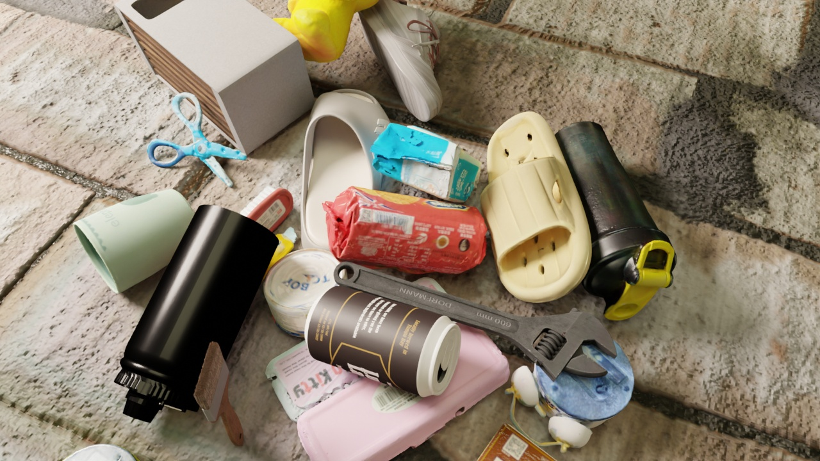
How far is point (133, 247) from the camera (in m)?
0.592
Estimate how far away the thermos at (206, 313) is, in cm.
55.5
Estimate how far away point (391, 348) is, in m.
0.490
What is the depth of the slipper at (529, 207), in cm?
63.7
